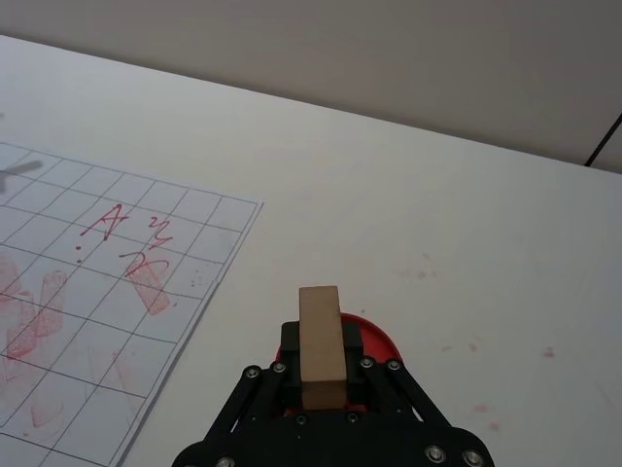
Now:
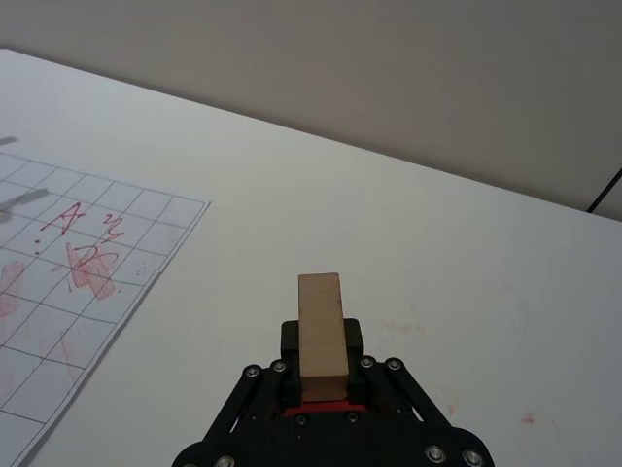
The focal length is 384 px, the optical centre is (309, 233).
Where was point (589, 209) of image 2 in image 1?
[587, 163]
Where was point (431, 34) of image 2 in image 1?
out of view
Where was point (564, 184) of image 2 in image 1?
[561, 138]
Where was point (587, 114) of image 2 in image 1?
[583, 62]
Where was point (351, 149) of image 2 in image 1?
[348, 114]
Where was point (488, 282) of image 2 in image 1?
[496, 232]
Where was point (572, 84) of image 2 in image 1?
[568, 31]
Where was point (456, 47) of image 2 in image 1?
[451, 0]
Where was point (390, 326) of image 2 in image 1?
[404, 276]
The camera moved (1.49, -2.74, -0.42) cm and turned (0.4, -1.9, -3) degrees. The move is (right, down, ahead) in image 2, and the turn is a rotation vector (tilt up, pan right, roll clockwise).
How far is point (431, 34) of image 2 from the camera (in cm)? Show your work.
Match in image 1: out of view, so can't triangulate
Depth by eye ≈ 29.2 cm
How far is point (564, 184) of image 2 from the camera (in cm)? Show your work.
Match in image 1: (561, 138)
Lens distortion: small
Without the rotation = (561, 138) rotated by (-0.4, 1.9, 3) degrees = (584, 153)
Disparity in y = 153 − 184 = -31 px
Pixels from centre = 153 − 233 = -80 px
Depth = (focal length × move down − pixels from centre × move ahead) / disparity = (384 × (-2.74) − (-80) × (-0.42)) / (-31) = (-1052.16 − 33.6) / (-31) = -1085.76 / (-31) = 35.0 cm
